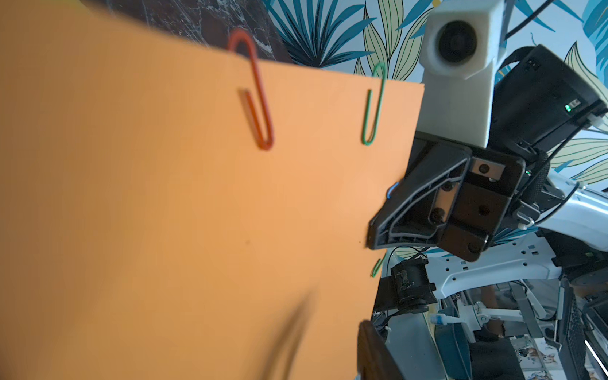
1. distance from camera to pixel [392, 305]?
Around 48.6 cm.
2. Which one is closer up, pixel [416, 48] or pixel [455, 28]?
The closer one is pixel [455, 28].
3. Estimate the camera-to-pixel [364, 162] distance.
10.0 cm.
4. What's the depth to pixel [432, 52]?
Pixel [432, 52] sits about 13.3 cm away.
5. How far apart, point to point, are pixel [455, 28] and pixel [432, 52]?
I get 1.4 cm.
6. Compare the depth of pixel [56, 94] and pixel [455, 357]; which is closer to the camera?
Pixel [56, 94].
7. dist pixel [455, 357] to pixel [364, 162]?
96.7 cm or so.
